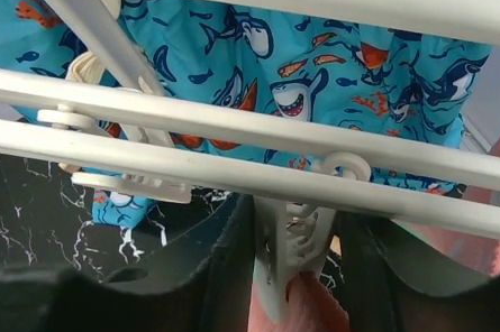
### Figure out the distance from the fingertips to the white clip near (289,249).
I estimate 2.2 centimetres.

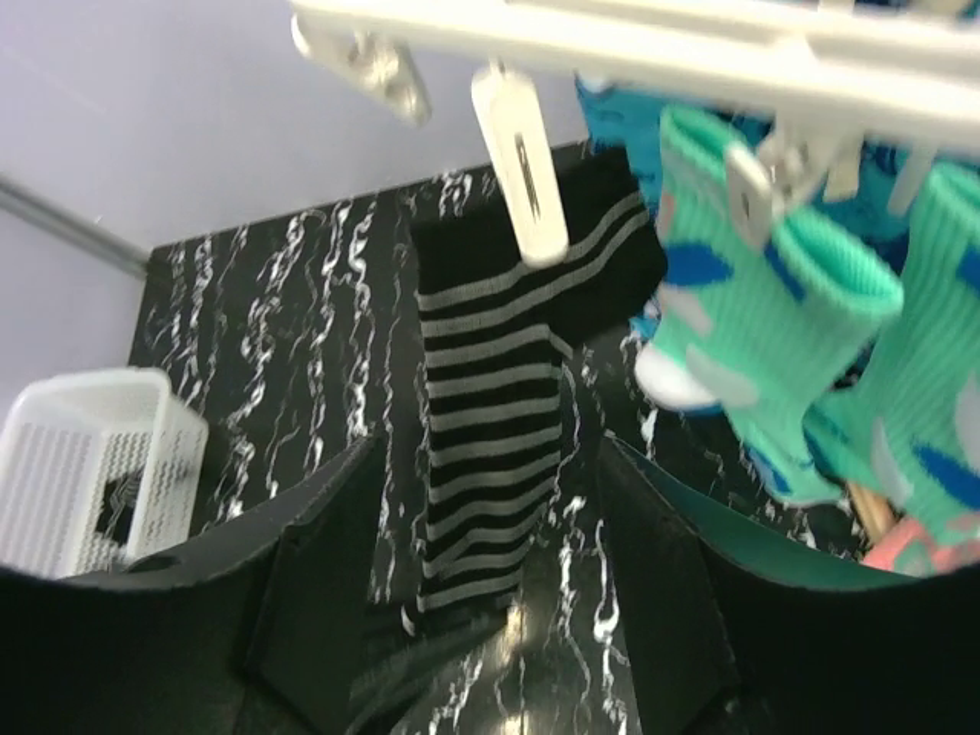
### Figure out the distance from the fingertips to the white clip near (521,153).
I estimate 8.0 centimetres.

